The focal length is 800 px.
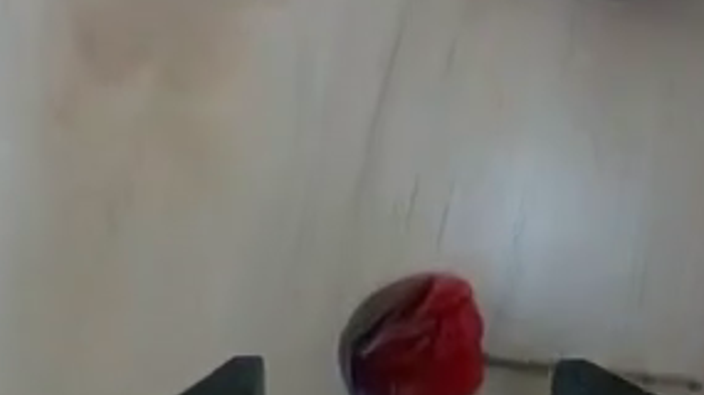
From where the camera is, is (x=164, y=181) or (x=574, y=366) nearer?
(x=574, y=366)

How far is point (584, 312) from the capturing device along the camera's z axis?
12.4 centimetres

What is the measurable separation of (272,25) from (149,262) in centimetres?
4.3

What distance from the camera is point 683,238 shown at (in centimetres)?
12.6

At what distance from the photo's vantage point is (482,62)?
13.0 cm

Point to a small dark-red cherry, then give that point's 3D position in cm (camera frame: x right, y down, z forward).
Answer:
[411, 344], at (0.8, 2.0, 10.8)

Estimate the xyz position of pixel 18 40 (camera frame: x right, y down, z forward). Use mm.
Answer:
(-55, -26, 132)

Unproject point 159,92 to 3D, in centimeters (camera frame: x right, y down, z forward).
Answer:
(-3.1, -1.7, 13.1)

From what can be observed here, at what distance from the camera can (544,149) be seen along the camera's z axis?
12.8 cm

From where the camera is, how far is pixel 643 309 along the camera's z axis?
4.89 inches

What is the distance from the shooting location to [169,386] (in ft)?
0.407

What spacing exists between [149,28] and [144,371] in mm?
56

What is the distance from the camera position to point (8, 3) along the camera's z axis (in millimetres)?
133

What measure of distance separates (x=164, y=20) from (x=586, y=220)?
0.075 meters

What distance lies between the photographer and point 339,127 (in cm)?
12.9

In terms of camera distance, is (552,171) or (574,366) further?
(552,171)

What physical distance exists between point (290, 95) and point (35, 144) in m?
0.042

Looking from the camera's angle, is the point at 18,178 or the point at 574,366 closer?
the point at 574,366
